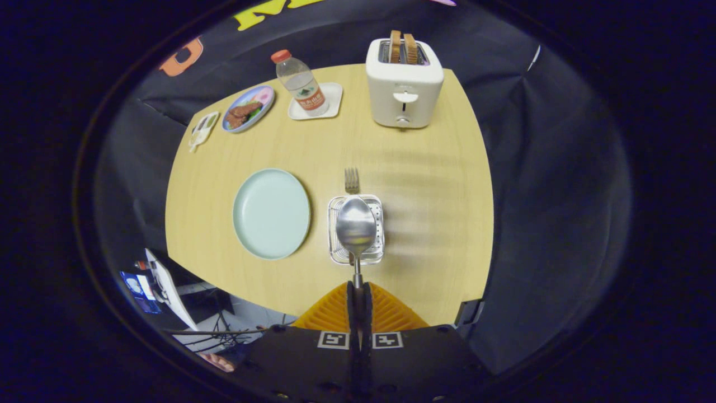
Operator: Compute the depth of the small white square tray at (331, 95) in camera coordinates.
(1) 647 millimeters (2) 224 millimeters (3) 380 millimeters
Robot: 3
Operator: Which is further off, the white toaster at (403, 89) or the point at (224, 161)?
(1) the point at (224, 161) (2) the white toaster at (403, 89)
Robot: 1
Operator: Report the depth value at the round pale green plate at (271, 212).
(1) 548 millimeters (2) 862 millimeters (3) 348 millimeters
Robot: 3
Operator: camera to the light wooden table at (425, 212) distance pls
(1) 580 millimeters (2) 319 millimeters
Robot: 2
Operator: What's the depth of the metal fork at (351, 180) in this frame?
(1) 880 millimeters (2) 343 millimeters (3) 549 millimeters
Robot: 2
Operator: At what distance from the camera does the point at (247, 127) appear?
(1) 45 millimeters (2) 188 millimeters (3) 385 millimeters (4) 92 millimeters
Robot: 3
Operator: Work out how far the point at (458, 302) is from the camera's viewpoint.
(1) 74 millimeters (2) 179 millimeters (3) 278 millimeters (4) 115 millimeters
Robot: 3
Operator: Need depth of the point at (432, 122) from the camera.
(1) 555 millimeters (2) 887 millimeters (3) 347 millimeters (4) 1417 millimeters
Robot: 3
